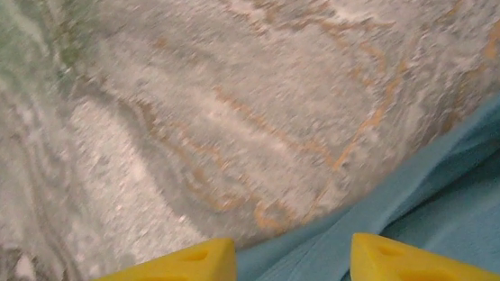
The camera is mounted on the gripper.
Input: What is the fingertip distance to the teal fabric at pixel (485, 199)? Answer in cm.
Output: 7.9 cm
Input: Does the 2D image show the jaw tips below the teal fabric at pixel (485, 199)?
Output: yes
